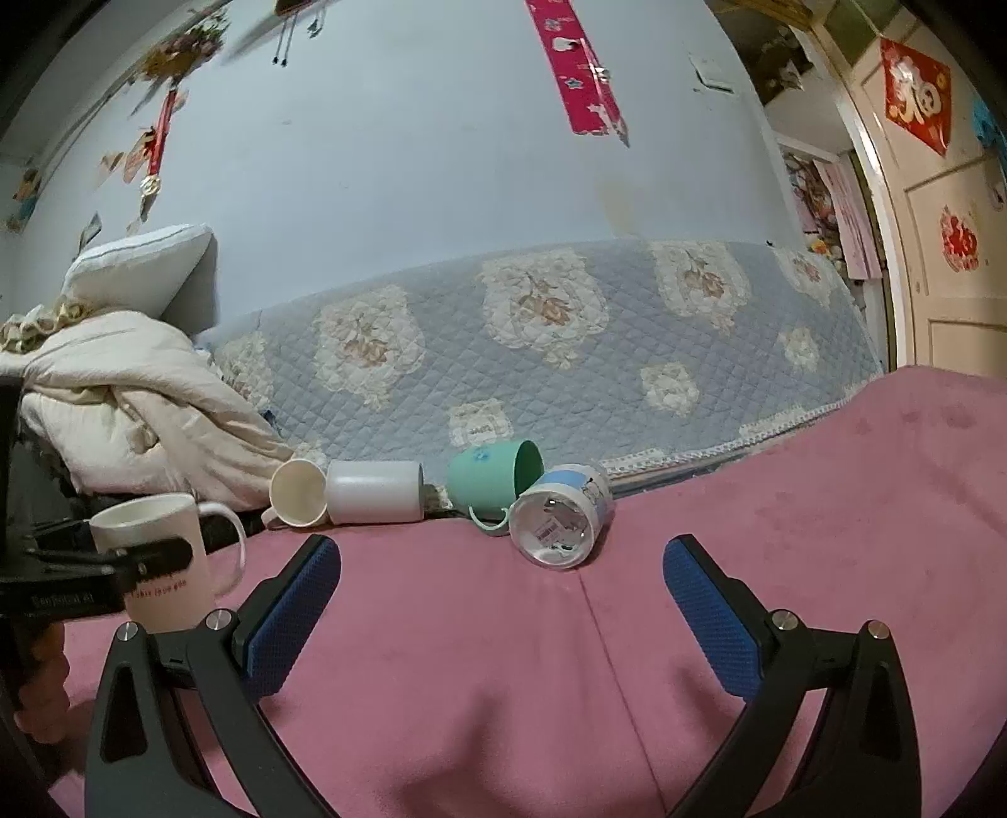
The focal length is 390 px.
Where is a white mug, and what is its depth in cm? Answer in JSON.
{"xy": [362, 489], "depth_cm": 41.5}
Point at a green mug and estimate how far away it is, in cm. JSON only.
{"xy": [491, 476], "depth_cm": 39.9}
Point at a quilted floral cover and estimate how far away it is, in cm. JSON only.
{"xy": [634, 356], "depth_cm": 56.1}
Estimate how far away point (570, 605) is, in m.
0.27
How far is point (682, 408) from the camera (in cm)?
53.4
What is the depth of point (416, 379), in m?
0.58
